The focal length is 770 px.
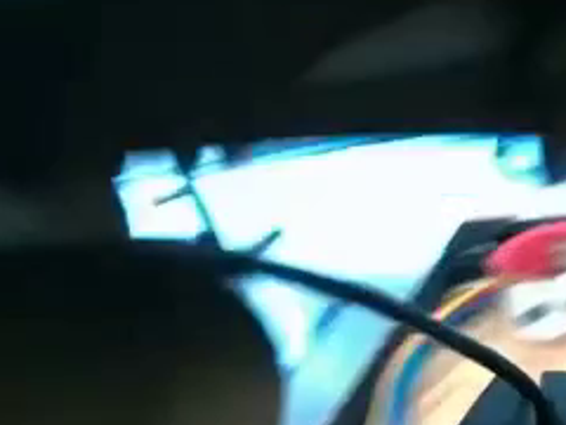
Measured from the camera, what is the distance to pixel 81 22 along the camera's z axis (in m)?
0.072

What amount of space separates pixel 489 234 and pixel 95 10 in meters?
0.627

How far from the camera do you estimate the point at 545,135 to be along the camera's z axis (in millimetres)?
90

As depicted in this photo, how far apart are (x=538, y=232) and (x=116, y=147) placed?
522 mm

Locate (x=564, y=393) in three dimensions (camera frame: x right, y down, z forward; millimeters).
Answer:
(35, 22, 89)

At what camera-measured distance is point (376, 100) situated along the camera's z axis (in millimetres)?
85

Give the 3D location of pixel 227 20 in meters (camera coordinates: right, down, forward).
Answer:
(-0.005, -0.018, 0.076)

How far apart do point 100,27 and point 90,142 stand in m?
0.011

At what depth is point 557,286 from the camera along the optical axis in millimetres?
509

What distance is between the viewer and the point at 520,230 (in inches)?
25.58

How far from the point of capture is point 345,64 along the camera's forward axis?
0.270ft

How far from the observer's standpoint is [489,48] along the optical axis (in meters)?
0.086

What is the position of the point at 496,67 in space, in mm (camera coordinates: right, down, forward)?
(25, -17, 87)

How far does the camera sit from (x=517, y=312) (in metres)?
0.531

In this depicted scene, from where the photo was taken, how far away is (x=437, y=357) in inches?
22.12
